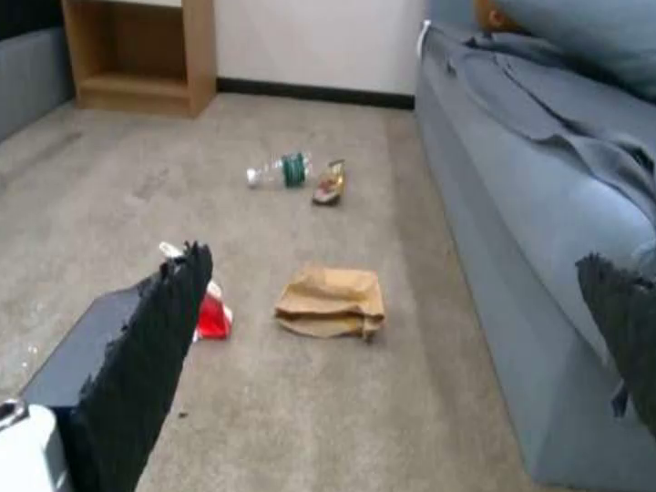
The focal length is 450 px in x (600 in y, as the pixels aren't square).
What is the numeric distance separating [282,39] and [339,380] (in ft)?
4.514

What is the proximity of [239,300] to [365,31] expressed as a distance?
1.234 m

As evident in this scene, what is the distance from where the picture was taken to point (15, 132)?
1.355 metres

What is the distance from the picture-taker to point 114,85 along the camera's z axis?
1.600 metres

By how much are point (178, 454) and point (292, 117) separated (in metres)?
1.241

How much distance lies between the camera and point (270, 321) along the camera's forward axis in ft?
2.594

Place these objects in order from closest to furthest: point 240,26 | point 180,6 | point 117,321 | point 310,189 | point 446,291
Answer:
point 117,321
point 446,291
point 310,189
point 180,6
point 240,26

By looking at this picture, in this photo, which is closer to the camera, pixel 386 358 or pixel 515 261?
pixel 515 261

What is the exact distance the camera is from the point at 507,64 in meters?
0.872

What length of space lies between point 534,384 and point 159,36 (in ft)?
5.524

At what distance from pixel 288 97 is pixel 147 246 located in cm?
105.4

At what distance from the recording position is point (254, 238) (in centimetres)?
100.3

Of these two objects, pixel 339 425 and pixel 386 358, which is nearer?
pixel 339 425

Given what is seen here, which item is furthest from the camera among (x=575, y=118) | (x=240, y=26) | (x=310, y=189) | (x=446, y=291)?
(x=240, y=26)

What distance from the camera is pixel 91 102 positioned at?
159.3cm

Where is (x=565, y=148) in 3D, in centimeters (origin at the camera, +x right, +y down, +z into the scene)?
(27.8, -8.6, 50.3)

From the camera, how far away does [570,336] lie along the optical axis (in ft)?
1.586

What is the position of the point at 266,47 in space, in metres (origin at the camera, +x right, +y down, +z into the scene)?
(-0.243, -0.598, 1.823)

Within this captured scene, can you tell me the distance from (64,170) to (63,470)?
1.306m

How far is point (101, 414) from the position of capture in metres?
0.069

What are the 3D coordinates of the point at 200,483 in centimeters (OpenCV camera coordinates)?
(-15.6, 22.0, 55.1)

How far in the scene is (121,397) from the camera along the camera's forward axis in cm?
7.5

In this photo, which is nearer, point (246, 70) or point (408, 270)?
point (408, 270)
